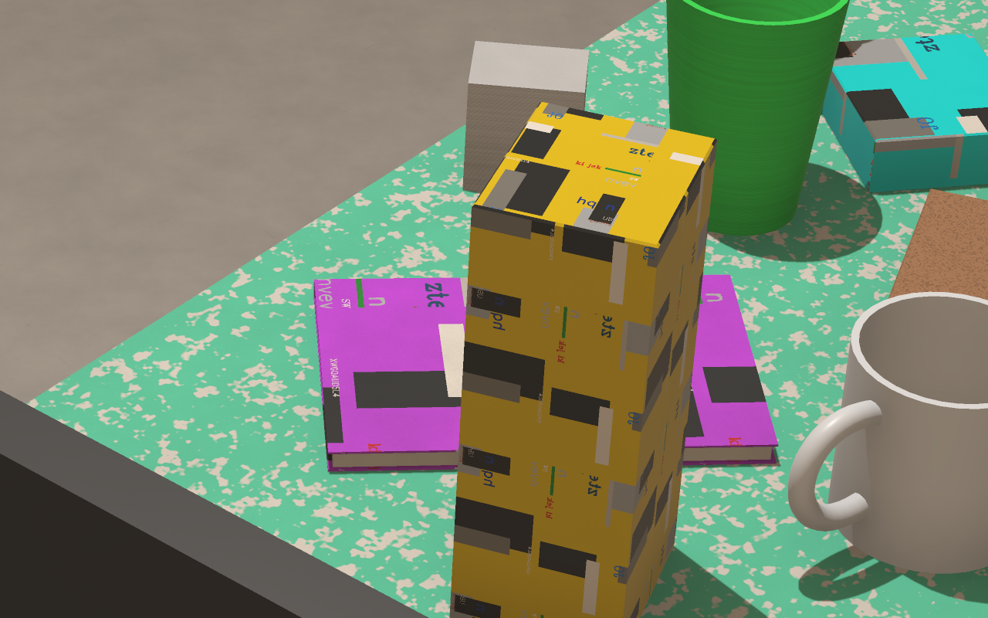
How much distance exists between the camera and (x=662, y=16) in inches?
58.03

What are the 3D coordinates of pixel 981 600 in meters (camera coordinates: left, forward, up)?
(-0.180, 1.116, -0.108)

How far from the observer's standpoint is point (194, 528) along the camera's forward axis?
763 millimetres

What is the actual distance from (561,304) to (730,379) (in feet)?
0.730

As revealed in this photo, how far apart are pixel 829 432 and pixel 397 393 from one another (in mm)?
188

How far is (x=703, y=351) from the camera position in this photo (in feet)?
4.013

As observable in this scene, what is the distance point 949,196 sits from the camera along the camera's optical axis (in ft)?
4.292

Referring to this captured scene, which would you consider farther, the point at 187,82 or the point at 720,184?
the point at 187,82

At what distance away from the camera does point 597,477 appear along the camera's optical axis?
1.033m

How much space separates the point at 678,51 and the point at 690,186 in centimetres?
27.6

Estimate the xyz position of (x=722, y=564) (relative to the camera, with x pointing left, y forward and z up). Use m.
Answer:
(-0.085, 1.126, -0.095)

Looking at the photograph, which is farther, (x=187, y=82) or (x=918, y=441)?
(x=187, y=82)

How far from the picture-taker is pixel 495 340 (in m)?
1.016

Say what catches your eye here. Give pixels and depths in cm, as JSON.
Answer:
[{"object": "box", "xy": [578, 366], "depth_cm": 101.1}]

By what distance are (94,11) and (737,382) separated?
84.45 inches

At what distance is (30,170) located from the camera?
298.6cm

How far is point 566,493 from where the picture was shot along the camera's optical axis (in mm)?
1041

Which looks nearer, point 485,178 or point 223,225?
point 485,178
